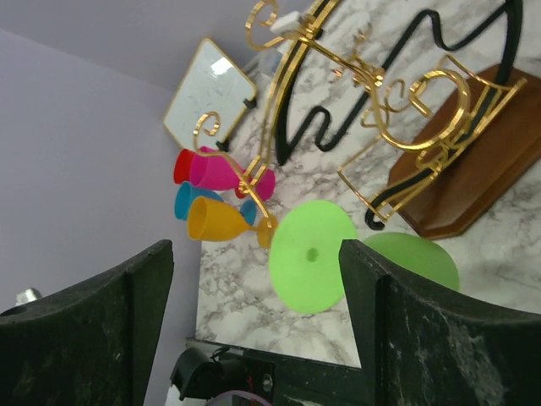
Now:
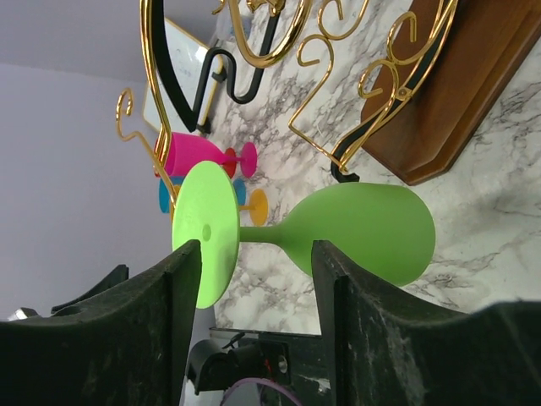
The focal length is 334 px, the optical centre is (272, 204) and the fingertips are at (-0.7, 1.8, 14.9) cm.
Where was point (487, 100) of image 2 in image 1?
[504, 186]
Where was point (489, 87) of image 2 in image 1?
[508, 177]
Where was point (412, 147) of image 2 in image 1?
[434, 209]
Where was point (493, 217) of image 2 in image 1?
[494, 280]
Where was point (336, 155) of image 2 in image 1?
[374, 204]
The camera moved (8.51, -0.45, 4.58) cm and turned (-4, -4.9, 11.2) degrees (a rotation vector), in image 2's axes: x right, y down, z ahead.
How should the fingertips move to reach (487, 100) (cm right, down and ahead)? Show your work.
In image 1: (504, 186)
Lens distortion: small
Corrected for the turn = (504, 186) rotated by (4, 4.9, -11.2) degrees = (541, 109)
Disparity in x = 541 - 487 = 54 px
Pixels from centre = 541 - 272 = 269 px
Depth = (focal length · move right - pixels from centre · move ahead) / disparity = (334 · 8.51 - 269 · 4.58) / 54 = (2842.34 - 1232.02) / 54 = 1610.32 / 54 = 29.8 cm
Right of the camera ≈ 19.5 cm
Down from the camera ≈ -9.4 cm
From the fingertips = (right, down, depth) - fingertips = (19.5, -9.4, 29.8) - (-0.7, 1.8, 14.9) = (20.2, -11.2, 14.9) cm
Between the fingers? no
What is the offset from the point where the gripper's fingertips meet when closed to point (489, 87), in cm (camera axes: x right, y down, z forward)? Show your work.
In image 1: (508, 177)
Lens distortion: small
Corrected for the turn = (508, 177) rotated by (4, 4.9, -11.2) degrees = (544, 99)
Disparity in x = 544 - 489 = 55 px
Pixels from centre = 544 - 272 = 272 px
Depth = (focal length · move right - pixels from centre · move ahead) / disparity = (334 · 8.51 - 272 · 4.58) / 55 = (2842.34 - 1245.76) / 55 = 1596.58 / 55 = 29.0 cm
Right of the camera ≈ 19.2 cm
Down from the camera ≈ -10.3 cm
From the fingertips = (right, down, depth) - fingertips = (19.2, -10.3, 29.0) - (-0.7, 1.8, 14.9) = (19.9, -12.1, 14.1) cm
Between the fingers? no
